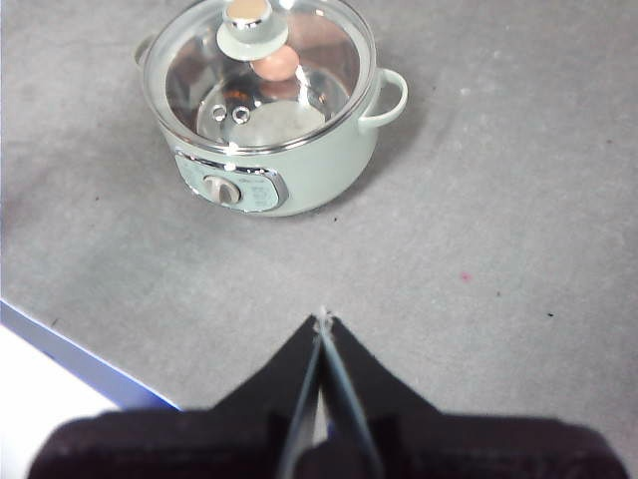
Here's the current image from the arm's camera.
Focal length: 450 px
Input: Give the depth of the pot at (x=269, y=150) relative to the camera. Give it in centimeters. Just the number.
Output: 41.2
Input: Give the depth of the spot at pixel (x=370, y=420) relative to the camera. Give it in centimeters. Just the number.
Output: 7.4
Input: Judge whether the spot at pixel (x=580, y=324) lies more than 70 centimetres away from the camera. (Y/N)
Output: N
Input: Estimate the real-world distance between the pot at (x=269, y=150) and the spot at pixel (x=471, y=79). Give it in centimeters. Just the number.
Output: 33.5
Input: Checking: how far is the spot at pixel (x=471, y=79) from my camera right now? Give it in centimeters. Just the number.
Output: 60.0
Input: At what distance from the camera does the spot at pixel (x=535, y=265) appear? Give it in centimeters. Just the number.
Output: 48.1
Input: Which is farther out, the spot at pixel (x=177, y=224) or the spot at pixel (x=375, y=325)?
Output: spot at pixel (x=177, y=224)
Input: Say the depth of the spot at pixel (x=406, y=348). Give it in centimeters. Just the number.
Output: 45.4
